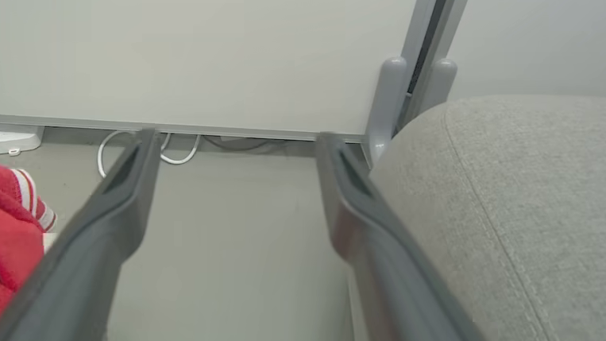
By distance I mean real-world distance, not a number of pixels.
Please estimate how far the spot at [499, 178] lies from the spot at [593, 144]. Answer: 7.7 centimeters.
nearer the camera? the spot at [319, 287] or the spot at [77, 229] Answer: The spot at [77, 229].
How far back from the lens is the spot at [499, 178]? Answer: 28.6 centimeters.
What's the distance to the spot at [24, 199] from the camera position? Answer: 21.7 centimeters.
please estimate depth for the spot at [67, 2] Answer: 52.1 centimeters.
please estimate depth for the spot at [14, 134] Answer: 68.3 centimeters.
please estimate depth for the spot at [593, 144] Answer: 30.0 centimeters.
